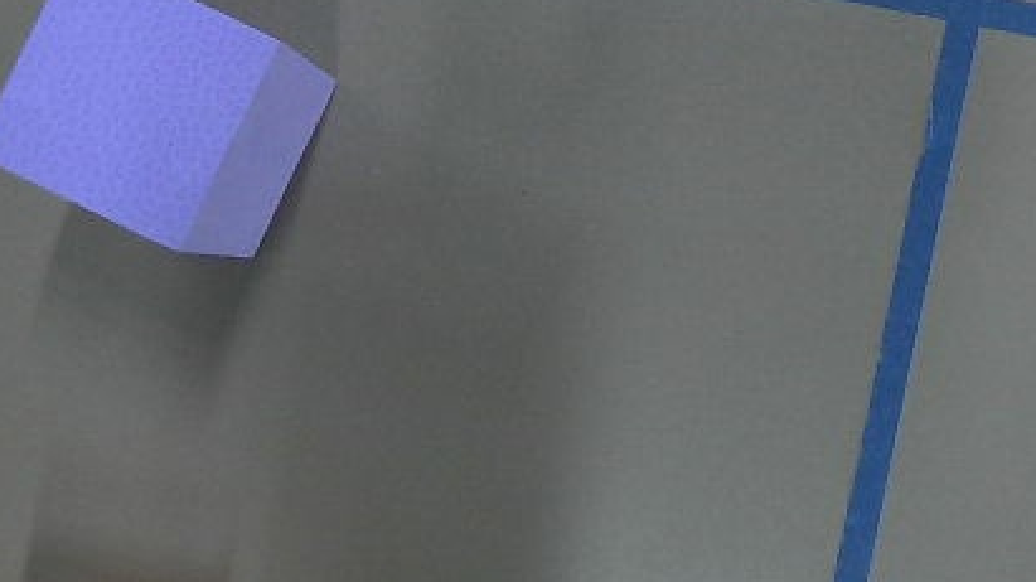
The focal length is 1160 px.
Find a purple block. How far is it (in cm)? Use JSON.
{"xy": [147, 107], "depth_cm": 30.1}
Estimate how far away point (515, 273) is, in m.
0.357
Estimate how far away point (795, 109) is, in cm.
35.7
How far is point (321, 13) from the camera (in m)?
0.363
